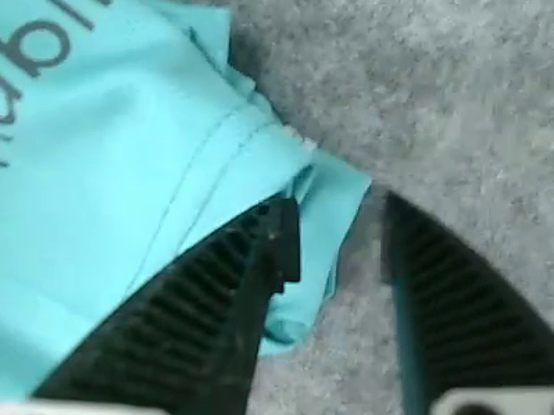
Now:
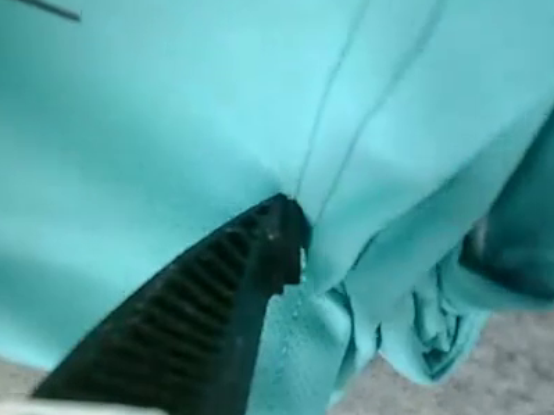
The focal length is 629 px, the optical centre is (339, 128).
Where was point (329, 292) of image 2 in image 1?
hidden
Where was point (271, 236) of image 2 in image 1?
on the gripper
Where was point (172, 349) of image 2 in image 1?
on the gripper
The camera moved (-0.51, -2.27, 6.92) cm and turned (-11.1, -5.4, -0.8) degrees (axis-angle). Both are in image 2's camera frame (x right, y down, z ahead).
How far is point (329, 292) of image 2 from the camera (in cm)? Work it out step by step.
Match in image 1: hidden, so can't triangulate
Estimated depth ≈ 12.8 cm
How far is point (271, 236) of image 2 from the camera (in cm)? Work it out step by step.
Match in image 1: it moves with the camera, so can't triangulate
Estimated depth ≈ 11.5 cm
